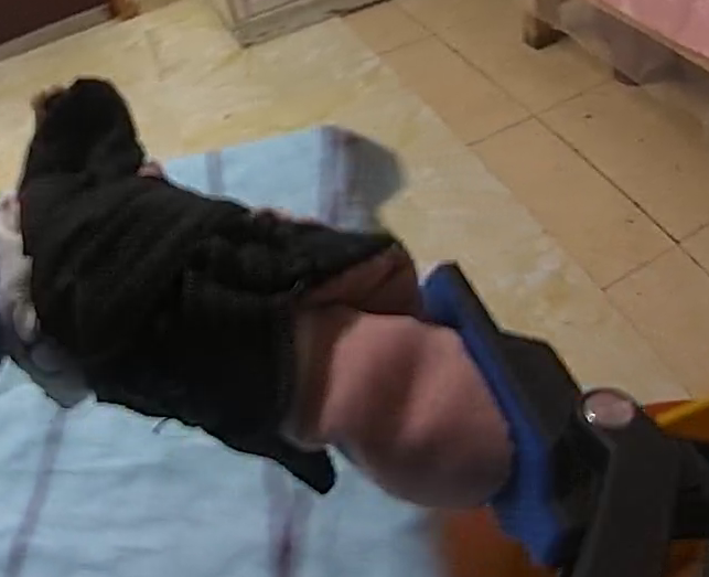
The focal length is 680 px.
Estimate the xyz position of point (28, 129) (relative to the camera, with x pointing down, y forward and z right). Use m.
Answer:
(-0.461, 1.868, -0.996)

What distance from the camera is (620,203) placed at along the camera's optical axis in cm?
128.2

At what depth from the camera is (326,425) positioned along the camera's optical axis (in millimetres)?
89

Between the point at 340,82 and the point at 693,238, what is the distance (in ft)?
3.325

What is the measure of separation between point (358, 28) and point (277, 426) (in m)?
2.007

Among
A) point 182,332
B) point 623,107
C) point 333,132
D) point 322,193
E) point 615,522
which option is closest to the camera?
point 615,522

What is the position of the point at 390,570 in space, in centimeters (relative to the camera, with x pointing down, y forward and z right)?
(7.9, 17.7, 1.3)

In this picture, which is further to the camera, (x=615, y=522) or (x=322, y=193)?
(x=322, y=193)

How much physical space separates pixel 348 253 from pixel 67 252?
0.132ft

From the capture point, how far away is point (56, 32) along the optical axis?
229.2cm

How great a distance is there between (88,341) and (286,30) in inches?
81.75

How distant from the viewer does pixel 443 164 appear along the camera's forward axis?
1.452 m

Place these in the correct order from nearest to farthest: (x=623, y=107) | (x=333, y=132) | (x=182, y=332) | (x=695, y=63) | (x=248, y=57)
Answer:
1. (x=182, y=332)
2. (x=333, y=132)
3. (x=695, y=63)
4. (x=623, y=107)
5. (x=248, y=57)

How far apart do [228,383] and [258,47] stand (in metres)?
2.025

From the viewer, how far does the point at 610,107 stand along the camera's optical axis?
1474 mm

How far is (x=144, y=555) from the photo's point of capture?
18.7cm

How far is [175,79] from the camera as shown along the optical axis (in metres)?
1.909

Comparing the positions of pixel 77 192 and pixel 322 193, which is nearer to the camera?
pixel 77 192

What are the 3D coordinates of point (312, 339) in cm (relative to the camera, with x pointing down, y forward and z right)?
(0.7, 9.2, -0.5)

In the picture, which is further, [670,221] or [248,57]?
[248,57]

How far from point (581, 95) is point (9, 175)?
5.031ft

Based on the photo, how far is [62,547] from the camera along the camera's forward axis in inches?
7.44

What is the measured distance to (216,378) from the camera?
90 mm
